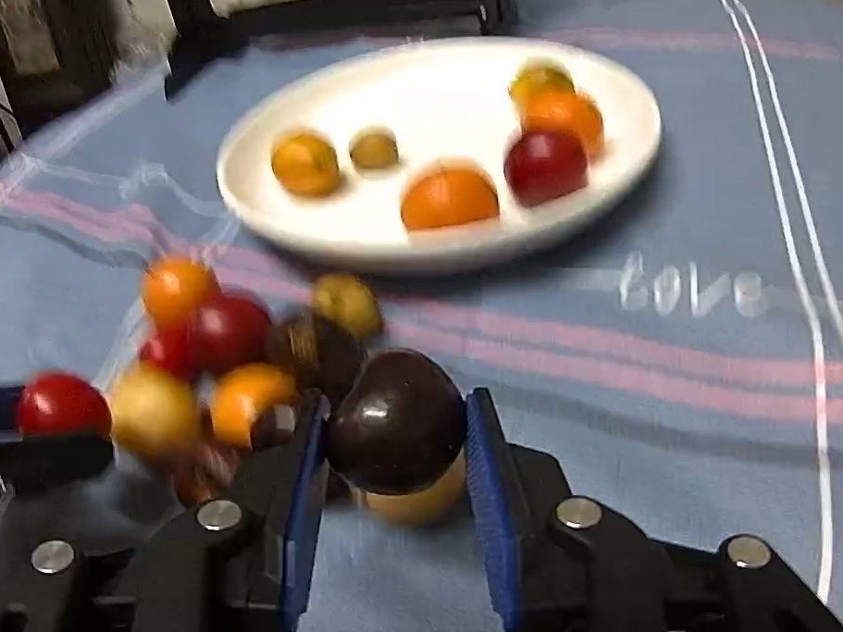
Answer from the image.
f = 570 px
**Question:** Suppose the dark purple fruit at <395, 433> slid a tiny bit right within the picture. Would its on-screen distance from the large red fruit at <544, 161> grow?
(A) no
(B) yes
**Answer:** (A)

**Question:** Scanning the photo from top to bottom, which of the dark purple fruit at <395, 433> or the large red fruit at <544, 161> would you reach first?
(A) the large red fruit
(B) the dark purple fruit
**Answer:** (A)

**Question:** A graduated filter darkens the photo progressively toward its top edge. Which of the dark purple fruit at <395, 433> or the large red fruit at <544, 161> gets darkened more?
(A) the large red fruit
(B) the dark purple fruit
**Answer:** (A)

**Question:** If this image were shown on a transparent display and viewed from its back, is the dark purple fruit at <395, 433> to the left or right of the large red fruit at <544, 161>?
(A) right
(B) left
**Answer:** (A)

